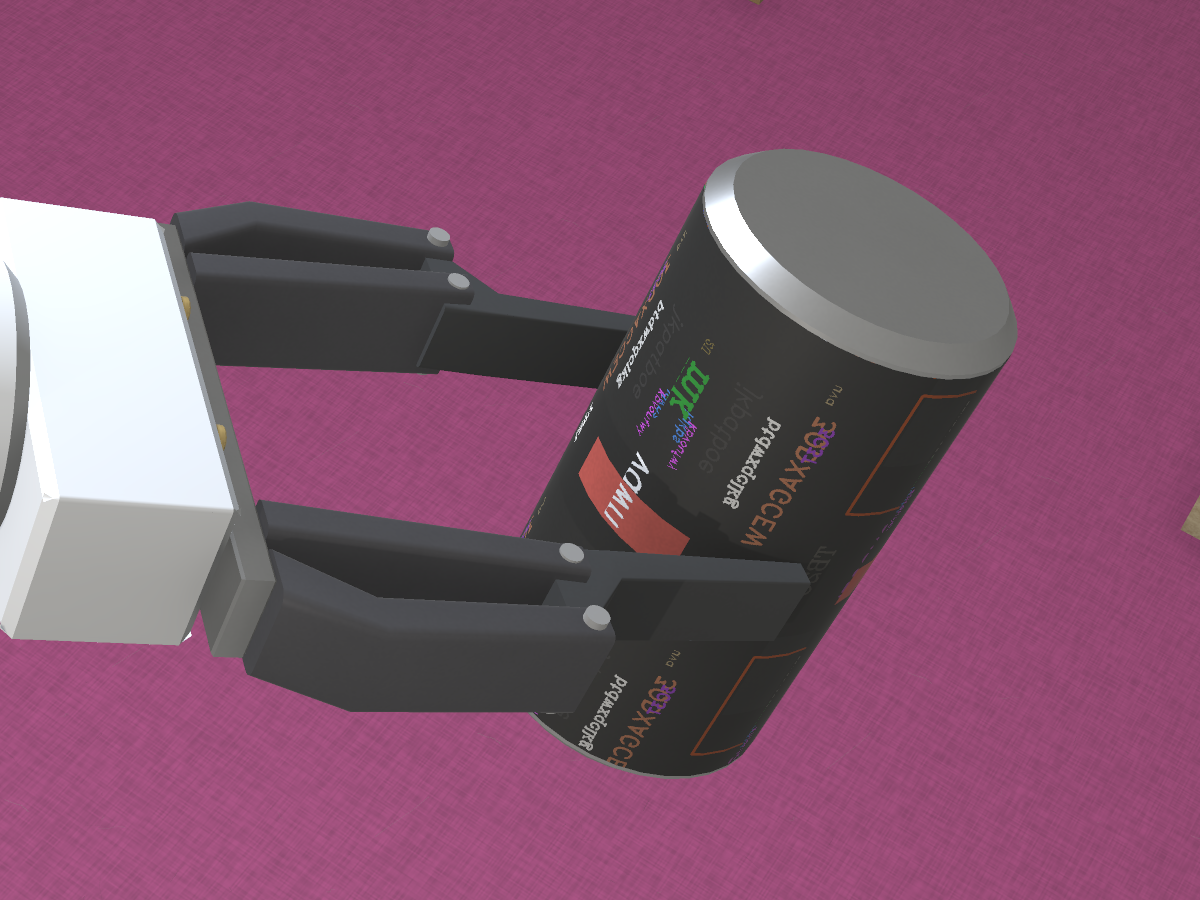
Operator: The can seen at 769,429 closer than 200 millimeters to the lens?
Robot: No.
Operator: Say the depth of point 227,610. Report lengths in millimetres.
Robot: 339
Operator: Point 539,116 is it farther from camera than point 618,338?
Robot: Yes.
